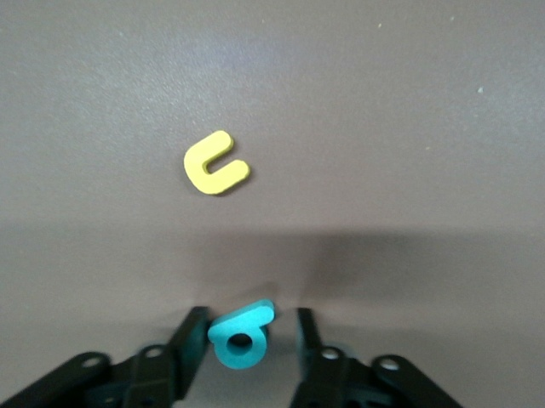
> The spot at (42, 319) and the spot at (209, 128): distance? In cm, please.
12.1 centimetres
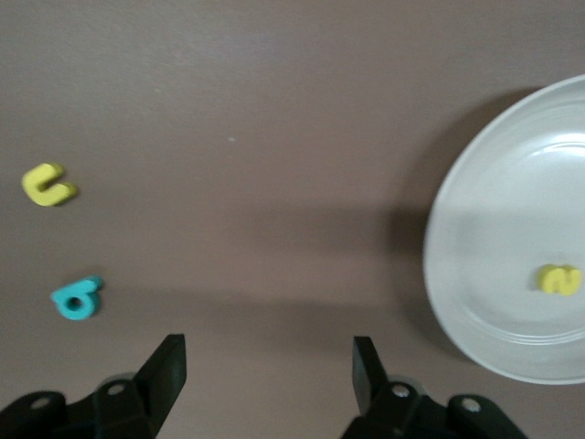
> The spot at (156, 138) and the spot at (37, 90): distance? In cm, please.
7.6 centimetres
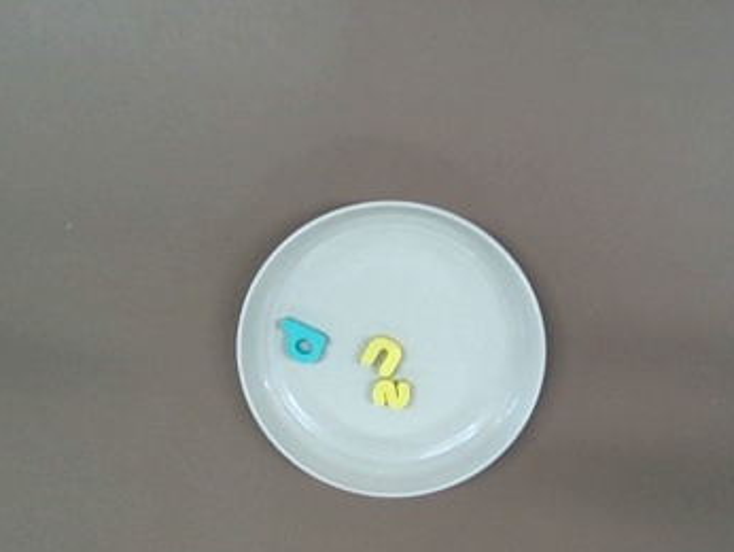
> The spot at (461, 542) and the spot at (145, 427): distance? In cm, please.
23.6 centimetres
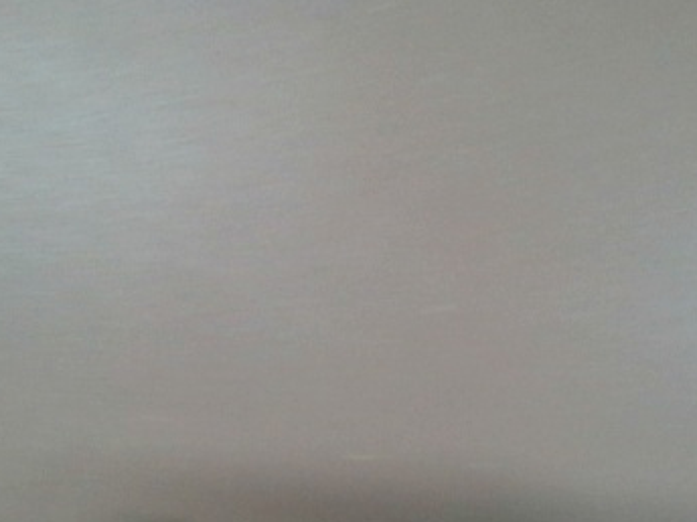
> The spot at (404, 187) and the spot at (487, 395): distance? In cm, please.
5.6 centimetres
